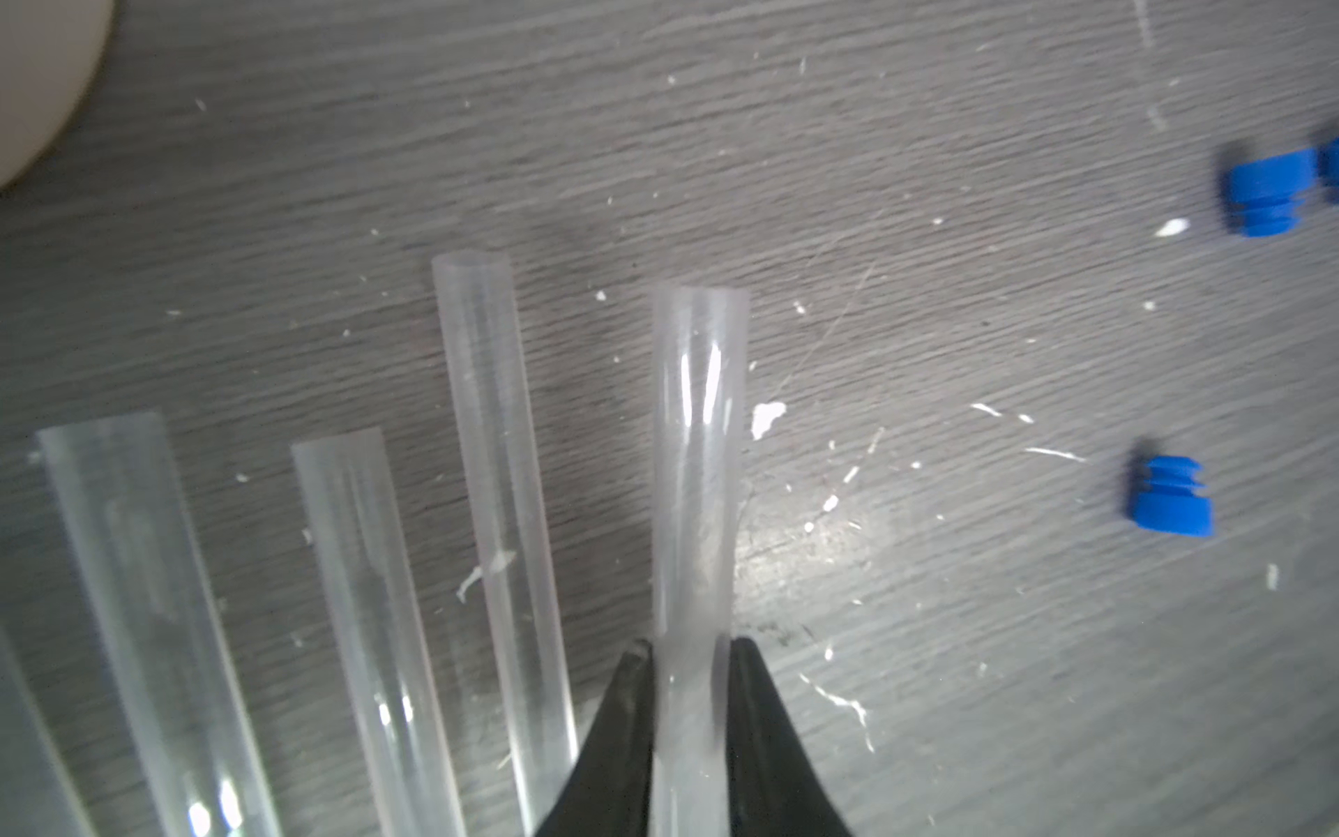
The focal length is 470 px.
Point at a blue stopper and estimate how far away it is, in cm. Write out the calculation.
Location: (1174, 510)
Edge pixels: (1171, 532), (1180, 457)
Size in the image = √((1180 - 1171)² + (532 - 457)²) = 76 px
True size ≈ 2.1 cm
Depth = focal length · true size / size in the image = 470 · 2.1 / 76 = 13.0 cm
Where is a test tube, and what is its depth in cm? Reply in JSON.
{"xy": [341, 463], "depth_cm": 10.3}
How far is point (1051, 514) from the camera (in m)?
0.14
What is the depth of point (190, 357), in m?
0.10
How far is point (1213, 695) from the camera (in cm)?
15.6
